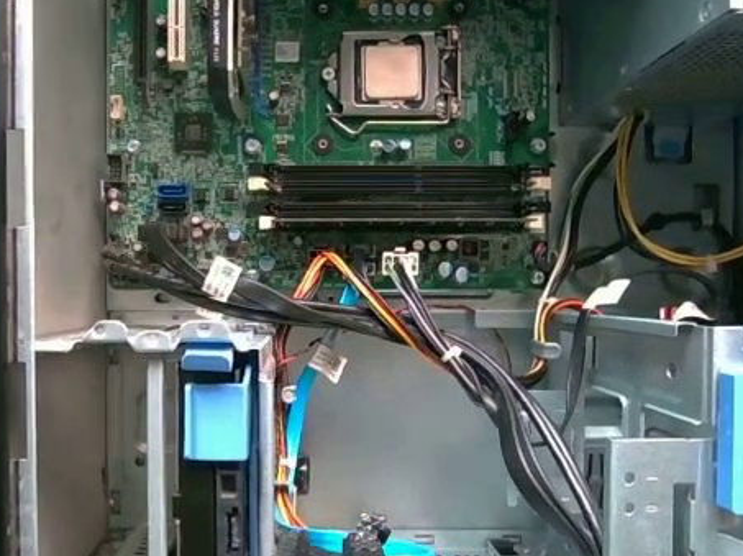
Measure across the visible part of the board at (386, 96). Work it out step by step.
Actual size ≈ 24.2 cm
Endpoints: (109, 94), (548, 98)
Size in pixels = √((548 - 109)² + (98 - 94)²) = 439 px
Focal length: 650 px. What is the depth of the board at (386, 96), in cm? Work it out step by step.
Depth = focal length · actual size / size in pixels = 650 · 24.2 / 439 = 35.8 cm
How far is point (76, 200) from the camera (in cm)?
31.6
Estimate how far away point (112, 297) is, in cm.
36.9
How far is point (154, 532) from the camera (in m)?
0.224
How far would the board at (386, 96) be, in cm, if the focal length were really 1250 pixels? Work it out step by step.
Depth = focal length · actual size / size in pixels = 1250 · 24.2 / 439 = 68.9 cm
